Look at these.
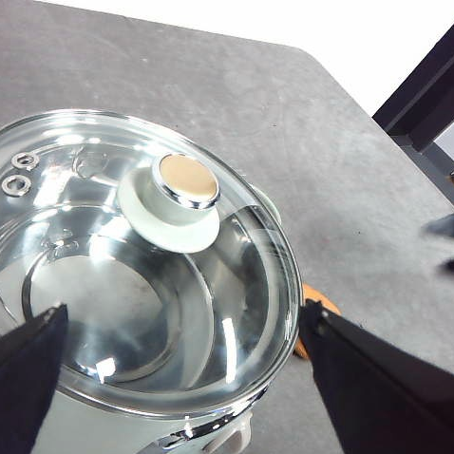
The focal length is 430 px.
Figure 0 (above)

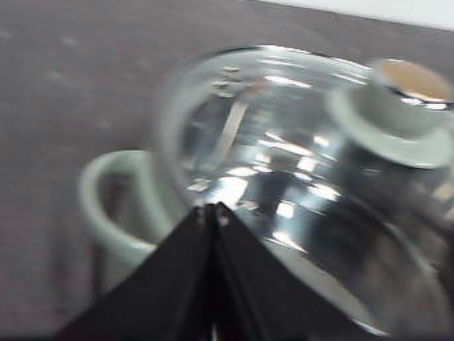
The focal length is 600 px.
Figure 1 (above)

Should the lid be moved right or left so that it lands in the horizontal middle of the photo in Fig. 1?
left
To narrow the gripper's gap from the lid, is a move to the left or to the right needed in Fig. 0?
left
